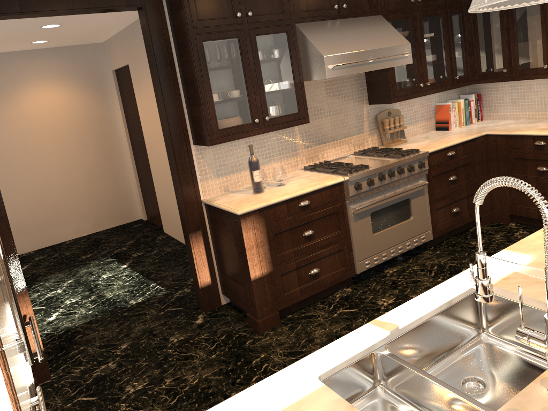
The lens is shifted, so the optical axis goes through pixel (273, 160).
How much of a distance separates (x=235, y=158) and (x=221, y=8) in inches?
46.0

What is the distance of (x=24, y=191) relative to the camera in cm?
621

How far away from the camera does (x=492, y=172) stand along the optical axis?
460 centimetres

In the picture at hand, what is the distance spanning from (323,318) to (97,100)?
4710 millimetres

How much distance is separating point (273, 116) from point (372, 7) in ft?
4.53

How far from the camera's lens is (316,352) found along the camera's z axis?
4.76 ft

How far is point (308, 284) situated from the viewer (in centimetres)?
356

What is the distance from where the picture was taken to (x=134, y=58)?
557 centimetres

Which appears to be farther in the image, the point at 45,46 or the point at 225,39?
the point at 45,46

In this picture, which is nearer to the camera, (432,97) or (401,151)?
(401,151)

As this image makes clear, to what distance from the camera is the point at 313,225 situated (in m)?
3.55

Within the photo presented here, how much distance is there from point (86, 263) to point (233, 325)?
8.74 ft

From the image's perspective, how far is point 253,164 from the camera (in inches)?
138

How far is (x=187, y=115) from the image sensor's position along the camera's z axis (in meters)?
3.60

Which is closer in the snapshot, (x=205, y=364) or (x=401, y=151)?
(x=205, y=364)

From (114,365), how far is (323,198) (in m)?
1.88

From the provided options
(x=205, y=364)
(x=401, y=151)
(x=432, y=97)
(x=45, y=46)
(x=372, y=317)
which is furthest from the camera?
(x=45, y=46)

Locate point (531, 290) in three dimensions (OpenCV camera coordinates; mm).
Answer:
(872, 441, 1603)

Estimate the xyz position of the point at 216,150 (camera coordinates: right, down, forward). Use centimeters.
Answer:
(-46, -9, 374)

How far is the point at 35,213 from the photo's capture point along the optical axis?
20.6ft

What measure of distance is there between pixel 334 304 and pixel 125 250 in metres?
3.08

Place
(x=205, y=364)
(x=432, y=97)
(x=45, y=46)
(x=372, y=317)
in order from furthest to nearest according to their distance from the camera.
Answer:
(x=45, y=46)
(x=432, y=97)
(x=372, y=317)
(x=205, y=364)

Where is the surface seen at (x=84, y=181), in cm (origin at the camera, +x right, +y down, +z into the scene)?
(-264, 29, 659)
